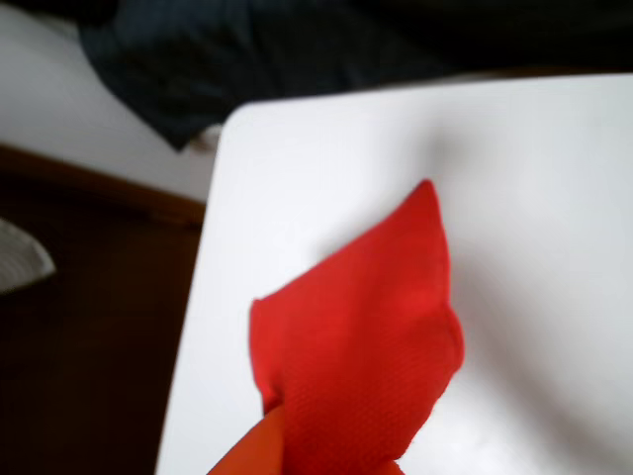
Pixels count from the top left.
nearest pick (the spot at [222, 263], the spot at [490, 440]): The spot at [490, 440].
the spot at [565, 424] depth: 21.1 cm.
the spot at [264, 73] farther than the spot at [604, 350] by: 28.2 cm.
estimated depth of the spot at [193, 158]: 81.8 cm.
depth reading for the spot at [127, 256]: 67.6 cm.
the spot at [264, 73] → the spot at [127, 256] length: 44.0 cm.
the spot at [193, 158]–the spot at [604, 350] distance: 81.2 cm.
